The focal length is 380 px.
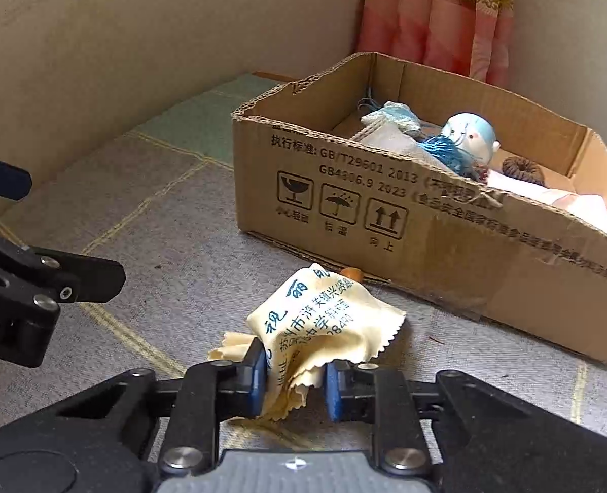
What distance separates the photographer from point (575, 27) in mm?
728

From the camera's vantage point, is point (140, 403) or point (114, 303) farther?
point (114, 303)

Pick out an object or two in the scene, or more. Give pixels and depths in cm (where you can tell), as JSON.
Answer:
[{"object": "grey checked bedcover", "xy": [187, 238], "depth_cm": 22.4}, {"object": "blue-and-white doll", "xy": [466, 139], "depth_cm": 25.5}, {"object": "crumpled yellow cloth", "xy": [314, 324], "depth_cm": 12.6}, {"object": "brown ring", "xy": [524, 172]}]

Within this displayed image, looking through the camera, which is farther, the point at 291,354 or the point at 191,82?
the point at 191,82

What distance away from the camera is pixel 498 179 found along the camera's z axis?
25.8cm

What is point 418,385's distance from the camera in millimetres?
99

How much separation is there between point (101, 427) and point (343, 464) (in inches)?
1.93

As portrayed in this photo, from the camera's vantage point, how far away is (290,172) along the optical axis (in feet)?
0.603

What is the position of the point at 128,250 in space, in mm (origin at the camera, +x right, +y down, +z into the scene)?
(-106, 2, 212)

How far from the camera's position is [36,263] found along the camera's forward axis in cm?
8.7

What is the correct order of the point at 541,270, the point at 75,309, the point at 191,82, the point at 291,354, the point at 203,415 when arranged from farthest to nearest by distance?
the point at 191,82
the point at 75,309
the point at 541,270
the point at 291,354
the point at 203,415

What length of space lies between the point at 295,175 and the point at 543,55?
108.8cm

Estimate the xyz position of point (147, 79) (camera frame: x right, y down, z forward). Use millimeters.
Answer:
(-158, -173, 338)

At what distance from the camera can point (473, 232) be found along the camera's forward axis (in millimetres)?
160

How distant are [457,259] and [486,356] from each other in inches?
2.16

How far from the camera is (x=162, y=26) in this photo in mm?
320

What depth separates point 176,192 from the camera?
0.257 meters

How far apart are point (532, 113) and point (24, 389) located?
451 millimetres
